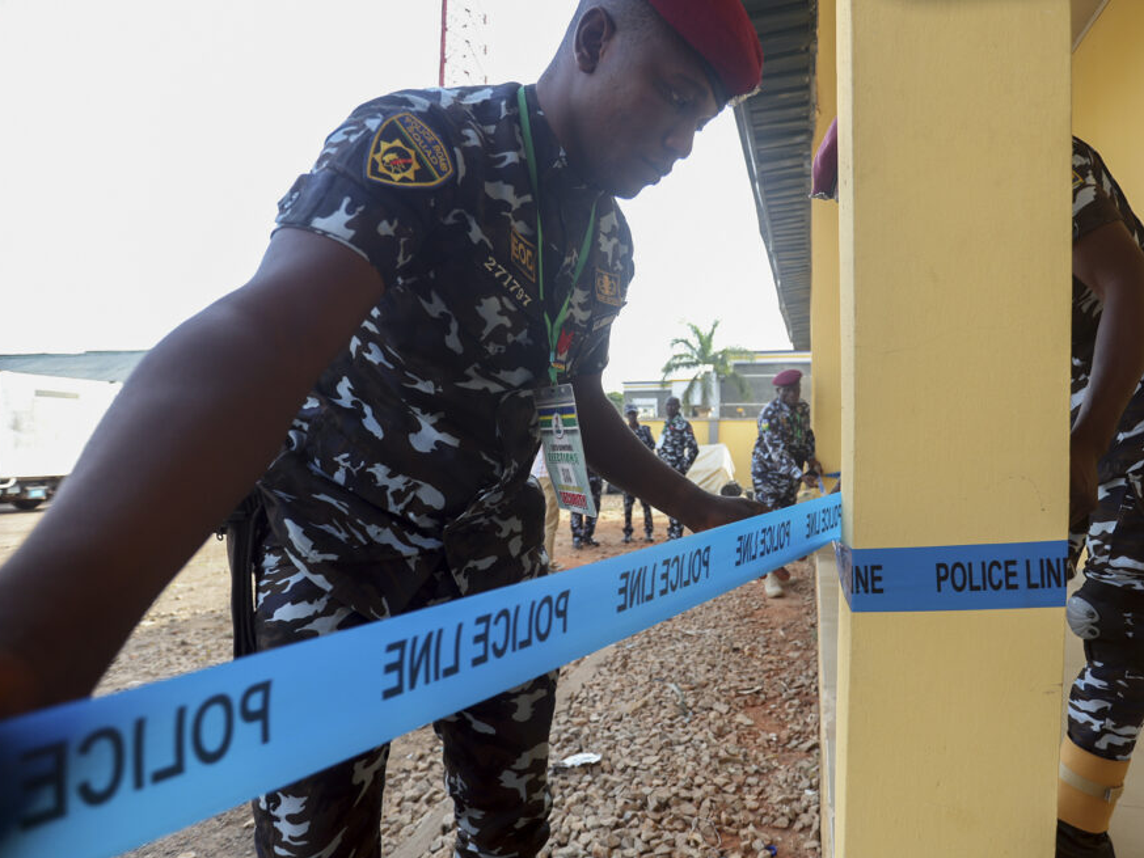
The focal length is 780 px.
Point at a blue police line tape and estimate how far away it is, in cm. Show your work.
Pixel: (955, 575)
Edge pixels: (840, 580), (1066, 573)
Size in pixels = sqrt((1066 - 840)**2 + (580 - 573)**2) = 226 px
Actual size ~ 28.5 cm
Depth = focal length * actual size / size in pixels = 780 * 28.5 / 226 = 98.4 cm
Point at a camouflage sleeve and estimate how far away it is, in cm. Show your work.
Pixel: (378, 184)
Edge pixels: (323, 235), (444, 119)
Size in pixels = sqrt((444 - 323)**2 + (235 - 119)**2) = 168 px
Actual size ~ 17.1 cm
Depth = focal length * actual size / size in pixels = 780 * 17.1 / 168 = 79.4 cm
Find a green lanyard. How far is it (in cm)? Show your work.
Pixel: (540, 245)
Edge pixels: (524, 88), (556, 383)
Size in pixels = sqrt((556 - 524)**2 + (383 - 88)**2) = 297 px
Actual size ~ 41.4 cm
Depth = focal length * actual size / size in pixels = 780 * 41.4 / 297 = 108.7 cm
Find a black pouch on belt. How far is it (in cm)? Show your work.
Pixel: (244, 569)
Edge pixels: (240, 658), (252, 491)
Size in pixels = sqrt((252 - 240)**2 + (658 - 491)**2) = 167 px
Actual size ~ 21.7 cm
Depth = focal length * actual size / size in pixels = 780 * 21.7 / 167 = 101.4 cm
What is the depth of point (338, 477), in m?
0.966
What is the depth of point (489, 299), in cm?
97.9
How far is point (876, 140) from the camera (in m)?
0.967
